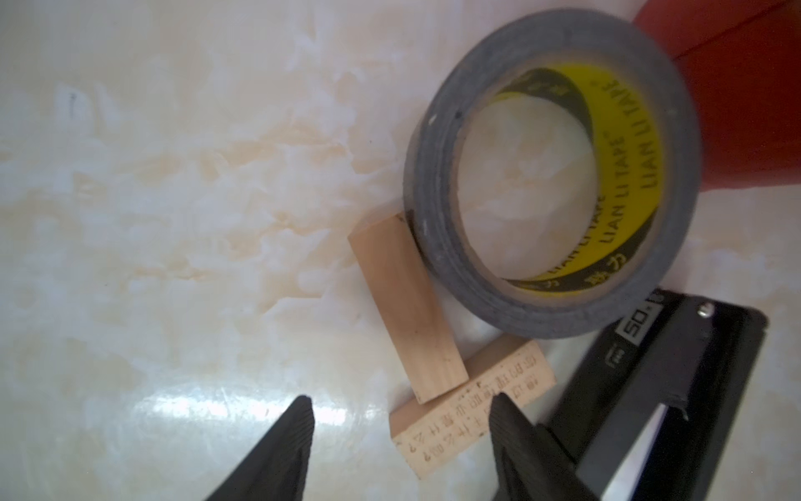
In gripper coordinates, how is the grey tape roll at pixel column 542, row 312 offset from the fingertips?
Options: 2.1 in right, 0.9 in up and 0.8 in forward | 2.1 in left, 0.9 in down and 0.8 in forward | 2.1 in right, 0.9 in down and 0.8 in forward | 2.1 in left, 0.9 in up and 0.8 in forward
2.1 in right, 0.9 in up and 0.8 in forward

lateral offset of the black stapler from the gripper fingers?
Options: 4.6 in right | 4.6 in left
4.6 in right

To point the jaws dead-on at the plain block at pixel column 408, row 307, how much should they move horizontally and vertically in the tool frame? (Unit: inches)
0.1 in right and 0.6 in up

What's the spacing between the jaw tips and the printed block at pixel column 471, row 403?
Options: 8.0 in | 0.8 in | 1.7 in | 3.7 in
1.7 in

Quick check: fingertips to the black stapler, along the approach axis, how far? (Unit: inches)
0.8 in

